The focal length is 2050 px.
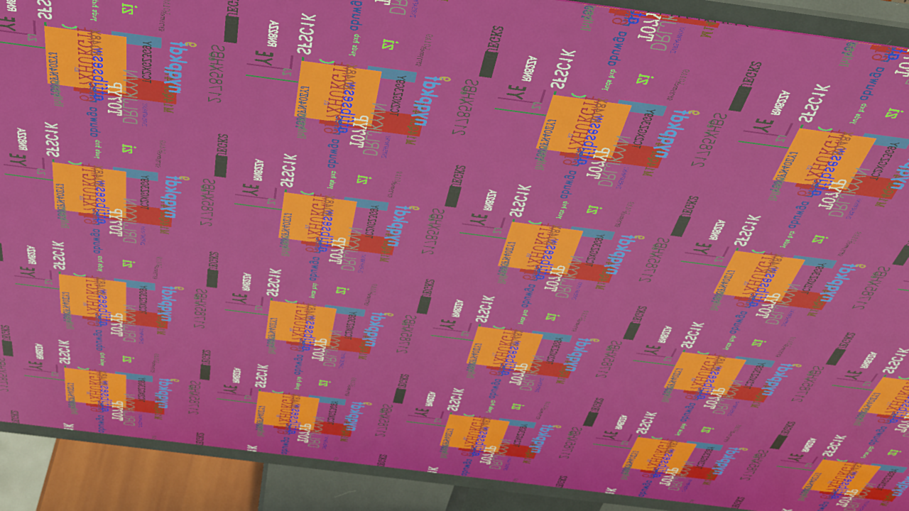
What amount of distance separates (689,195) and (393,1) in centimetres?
12.2

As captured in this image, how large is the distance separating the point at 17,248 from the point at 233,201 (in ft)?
0.270

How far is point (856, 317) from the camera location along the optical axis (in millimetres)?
664

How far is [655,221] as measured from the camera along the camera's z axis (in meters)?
0.620

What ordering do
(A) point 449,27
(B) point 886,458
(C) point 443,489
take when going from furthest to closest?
(C) point 443,489 > (B) point 886,458 > (A) point 449,27

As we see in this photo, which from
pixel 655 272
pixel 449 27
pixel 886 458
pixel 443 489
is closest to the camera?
pixel 449 27

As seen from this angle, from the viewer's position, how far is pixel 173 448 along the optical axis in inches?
31.11

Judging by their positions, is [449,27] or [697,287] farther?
[697,287]

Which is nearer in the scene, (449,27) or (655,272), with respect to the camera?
(449,27)

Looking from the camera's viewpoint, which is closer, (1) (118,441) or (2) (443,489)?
(1) (118,441)

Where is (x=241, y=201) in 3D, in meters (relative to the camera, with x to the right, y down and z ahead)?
(-0.065, -0.017, 0.626)

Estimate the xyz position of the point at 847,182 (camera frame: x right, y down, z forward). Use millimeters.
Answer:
(114, -21, 594)

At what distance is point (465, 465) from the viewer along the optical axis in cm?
78.5

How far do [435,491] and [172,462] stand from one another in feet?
0.389

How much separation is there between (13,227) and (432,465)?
0.688ft

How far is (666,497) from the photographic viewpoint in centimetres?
79.8

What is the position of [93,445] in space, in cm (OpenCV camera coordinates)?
(-16.1, 8.5, 91.6)

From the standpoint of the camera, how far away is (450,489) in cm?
91.9

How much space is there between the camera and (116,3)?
21.38 inches

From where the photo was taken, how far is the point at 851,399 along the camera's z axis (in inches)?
28.13

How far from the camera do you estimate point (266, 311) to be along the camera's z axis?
0.687 m

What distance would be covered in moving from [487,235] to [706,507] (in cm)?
21.9

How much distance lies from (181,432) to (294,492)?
14.1 cm
